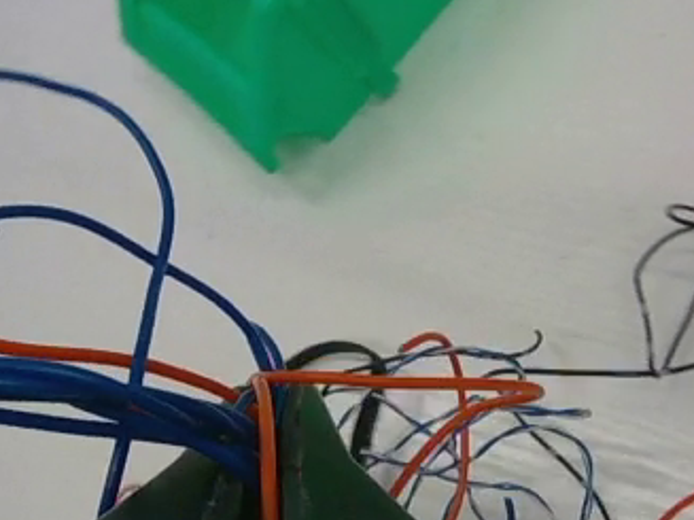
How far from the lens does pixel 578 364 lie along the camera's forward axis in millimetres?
259

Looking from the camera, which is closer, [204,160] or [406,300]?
[406,300]

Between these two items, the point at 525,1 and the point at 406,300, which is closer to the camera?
the point at 406,300

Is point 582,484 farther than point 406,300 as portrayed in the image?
No

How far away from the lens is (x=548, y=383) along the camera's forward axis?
261 mm

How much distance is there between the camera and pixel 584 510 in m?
0.24

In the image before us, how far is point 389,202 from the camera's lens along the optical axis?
1.032 feet

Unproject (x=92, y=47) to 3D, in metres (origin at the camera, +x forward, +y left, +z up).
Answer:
(0.439, 0.134, 0.111)

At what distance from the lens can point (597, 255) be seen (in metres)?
0.27

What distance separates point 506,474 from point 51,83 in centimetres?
32.0

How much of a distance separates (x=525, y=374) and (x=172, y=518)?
0.19 meters

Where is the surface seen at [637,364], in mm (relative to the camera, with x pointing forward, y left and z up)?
(251, -86, -31)

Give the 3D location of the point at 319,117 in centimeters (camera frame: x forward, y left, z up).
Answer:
(32.2, 1.1, 5.4)

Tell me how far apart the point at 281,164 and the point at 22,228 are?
151 mm

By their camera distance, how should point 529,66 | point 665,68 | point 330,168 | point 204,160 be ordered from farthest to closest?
point 204,160 > point 330,168 > point 529,66 > point 665,68

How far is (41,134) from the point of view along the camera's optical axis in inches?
17.00

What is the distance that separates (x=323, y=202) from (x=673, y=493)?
0.16m

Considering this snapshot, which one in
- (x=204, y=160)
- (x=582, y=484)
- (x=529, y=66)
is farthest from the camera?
(x=204, y=160)

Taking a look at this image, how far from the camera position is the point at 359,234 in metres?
0.32

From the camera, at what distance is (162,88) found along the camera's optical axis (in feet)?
1.31

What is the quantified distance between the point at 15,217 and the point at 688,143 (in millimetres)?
304

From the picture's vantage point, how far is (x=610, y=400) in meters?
0.25

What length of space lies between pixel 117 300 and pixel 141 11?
123 millimetres
